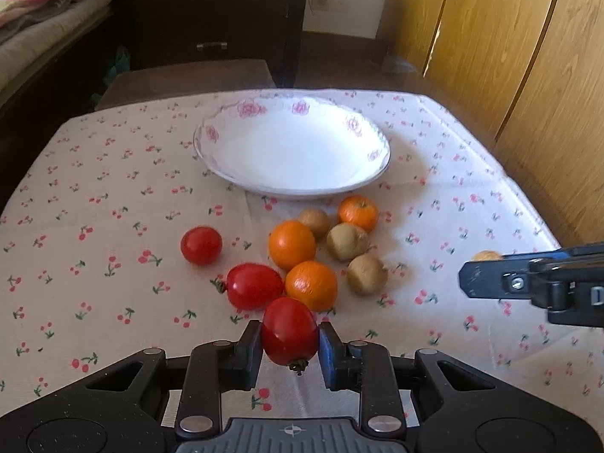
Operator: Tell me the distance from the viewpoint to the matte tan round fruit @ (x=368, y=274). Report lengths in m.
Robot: It's roughly 0.204 meters from the lens.
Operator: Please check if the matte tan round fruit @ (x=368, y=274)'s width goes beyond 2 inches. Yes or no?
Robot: No.
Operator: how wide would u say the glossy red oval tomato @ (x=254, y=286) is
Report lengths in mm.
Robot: About 35 millimeters.
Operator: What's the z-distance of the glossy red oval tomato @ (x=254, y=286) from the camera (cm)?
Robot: About 18.8 centimeters from the camera.
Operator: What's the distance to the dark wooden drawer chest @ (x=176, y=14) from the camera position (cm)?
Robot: That's 66.9 centimeters.
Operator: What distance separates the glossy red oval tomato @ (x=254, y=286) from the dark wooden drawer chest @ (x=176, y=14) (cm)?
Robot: Somewhere around 90.7 centimeters.
